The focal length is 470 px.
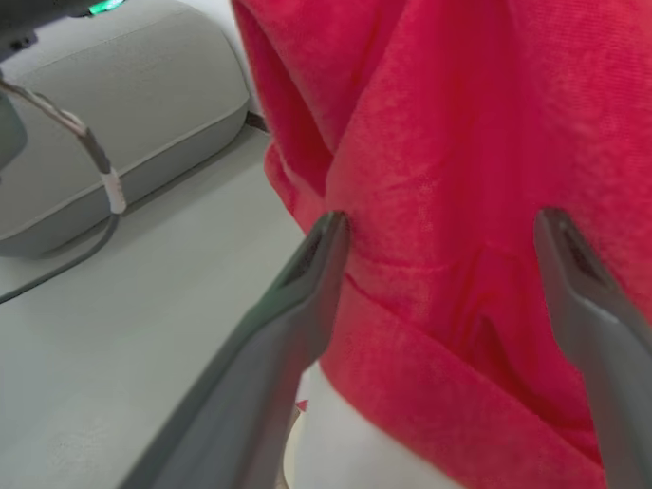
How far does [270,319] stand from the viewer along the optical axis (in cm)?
8.4

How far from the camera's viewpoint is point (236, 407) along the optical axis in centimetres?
7.0

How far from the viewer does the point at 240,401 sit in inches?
2.79

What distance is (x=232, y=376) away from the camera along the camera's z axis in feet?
0.243
